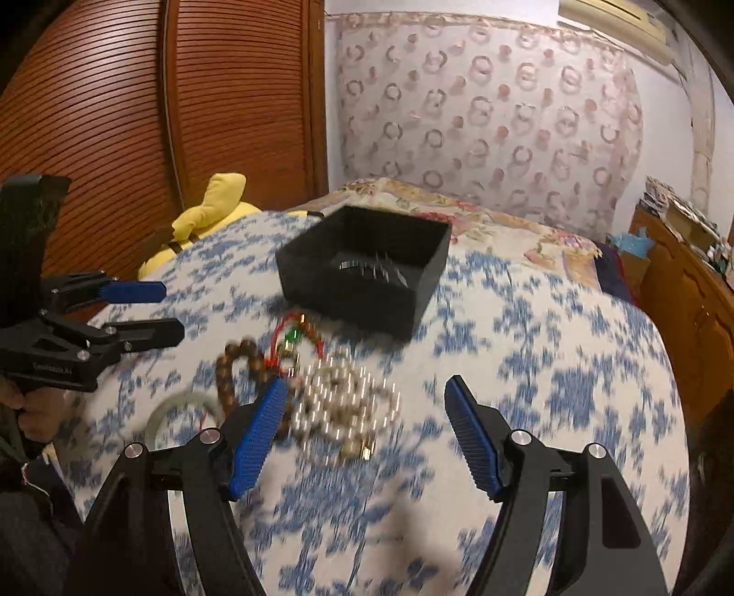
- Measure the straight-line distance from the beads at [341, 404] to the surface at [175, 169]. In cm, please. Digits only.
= 91.0
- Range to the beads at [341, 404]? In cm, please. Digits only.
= 16.5
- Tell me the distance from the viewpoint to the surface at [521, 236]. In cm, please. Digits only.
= 105.1
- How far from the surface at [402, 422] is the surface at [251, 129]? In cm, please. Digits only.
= 113.7
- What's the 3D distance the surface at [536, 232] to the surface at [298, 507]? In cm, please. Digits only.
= 134.2
